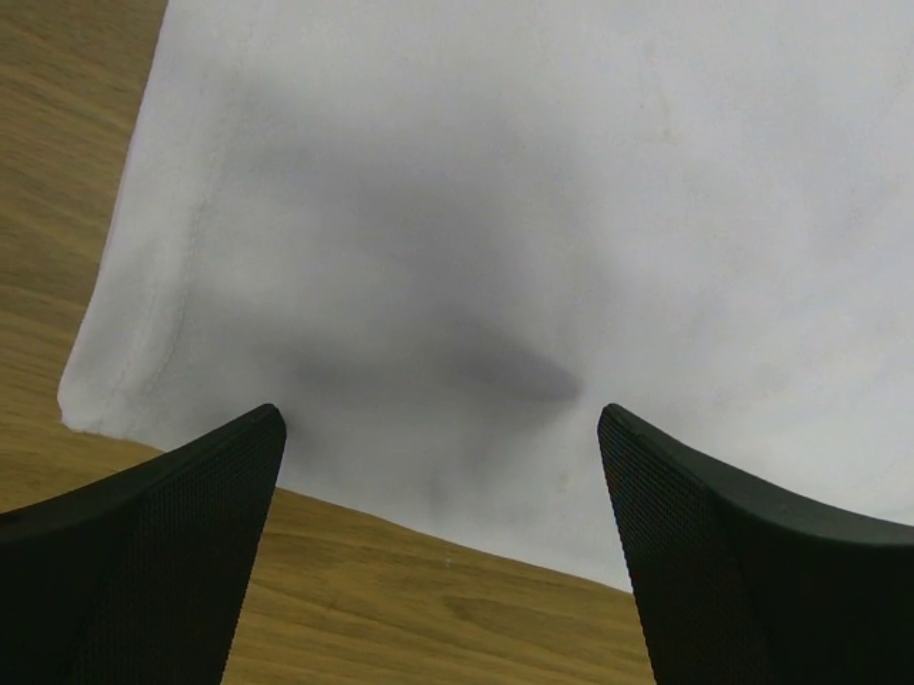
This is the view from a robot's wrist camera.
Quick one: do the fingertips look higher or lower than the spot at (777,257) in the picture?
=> lower
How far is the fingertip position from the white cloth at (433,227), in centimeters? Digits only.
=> 5.0
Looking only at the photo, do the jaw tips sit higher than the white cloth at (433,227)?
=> no
